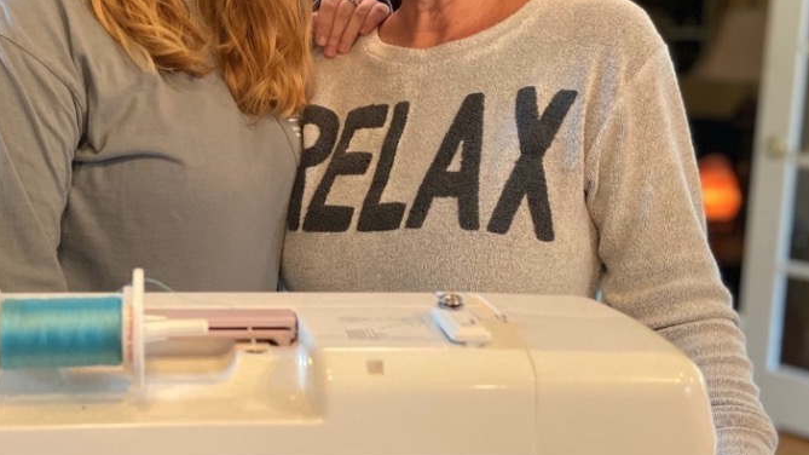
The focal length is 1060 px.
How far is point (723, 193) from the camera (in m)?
3.75
